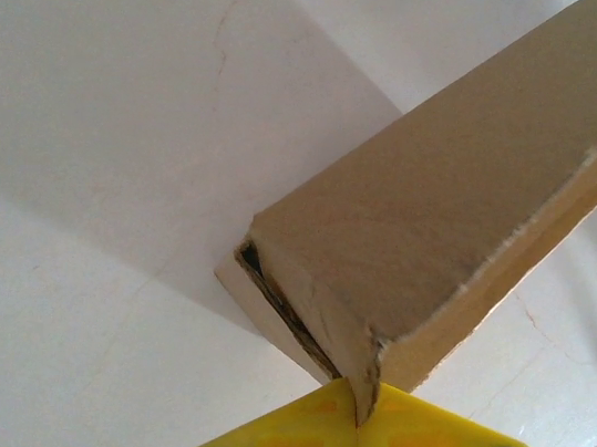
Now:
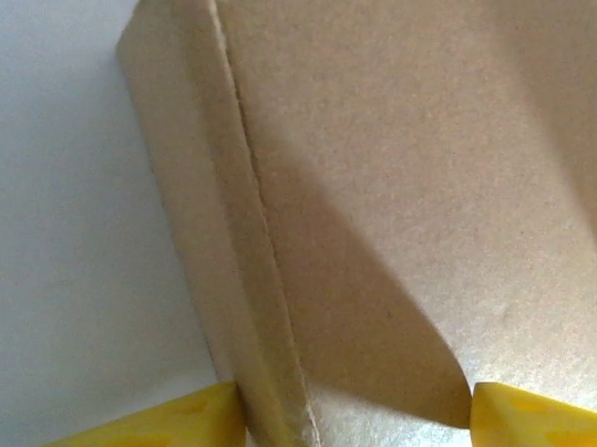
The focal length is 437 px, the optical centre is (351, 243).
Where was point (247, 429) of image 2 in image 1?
on the gripper
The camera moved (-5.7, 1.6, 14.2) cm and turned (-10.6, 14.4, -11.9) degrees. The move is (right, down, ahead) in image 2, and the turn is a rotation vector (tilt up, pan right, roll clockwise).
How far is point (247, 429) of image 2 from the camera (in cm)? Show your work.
In image 1: it moves with the camera, so can't triangulate
Depth by eye ≈ 9.3 cm
